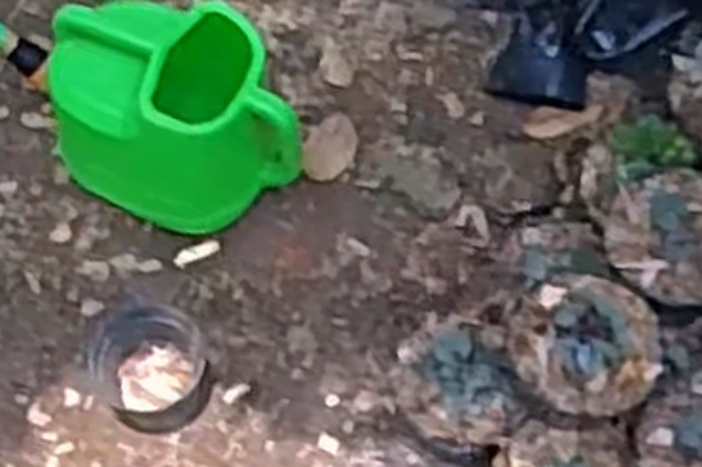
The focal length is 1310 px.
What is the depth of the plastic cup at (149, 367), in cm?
143.2
